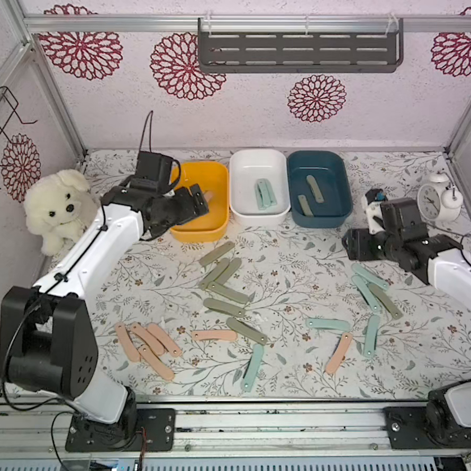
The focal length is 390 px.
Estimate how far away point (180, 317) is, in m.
0.90
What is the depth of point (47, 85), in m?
1.05
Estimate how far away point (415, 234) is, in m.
0.69
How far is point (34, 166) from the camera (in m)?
1.03
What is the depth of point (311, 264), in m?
0.98
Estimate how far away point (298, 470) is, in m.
0.72
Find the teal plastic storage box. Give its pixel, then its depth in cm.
(331, 171), 115.6 cm
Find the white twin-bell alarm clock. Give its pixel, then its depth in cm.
(437, 200), 98.5 cm
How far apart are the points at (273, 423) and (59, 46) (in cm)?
100.5
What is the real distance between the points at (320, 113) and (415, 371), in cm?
72.3
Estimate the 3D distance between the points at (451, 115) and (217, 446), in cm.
106.5
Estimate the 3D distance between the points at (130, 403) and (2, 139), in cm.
58.7
